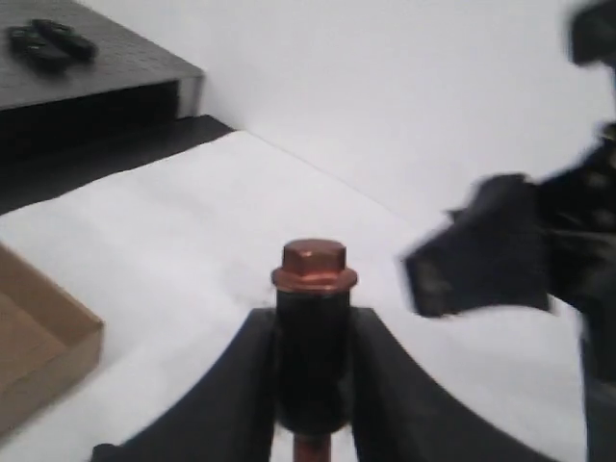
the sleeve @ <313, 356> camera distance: 10.4 cm
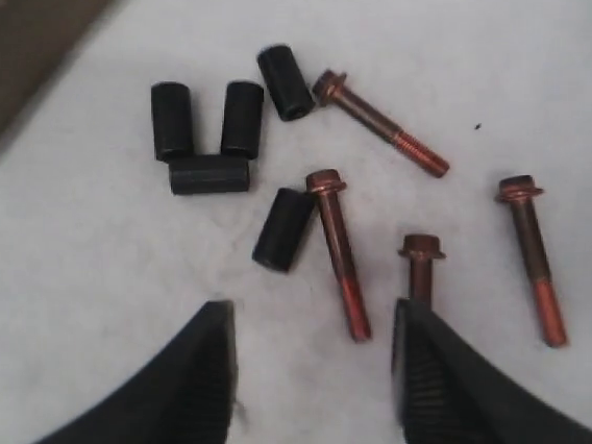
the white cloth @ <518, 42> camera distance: 23.5 cm
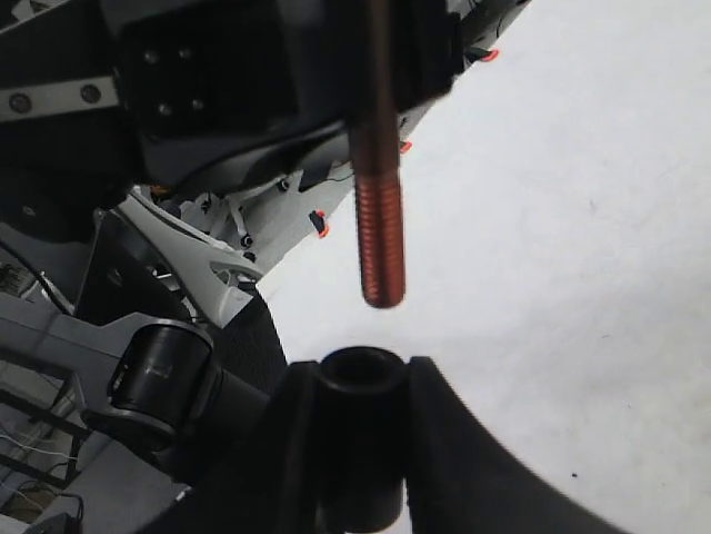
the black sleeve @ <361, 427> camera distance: 10.0 cm
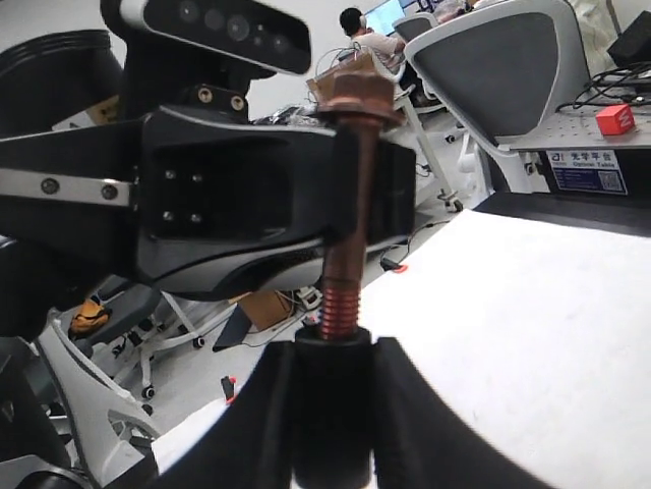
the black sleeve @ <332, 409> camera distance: 10.1 cm
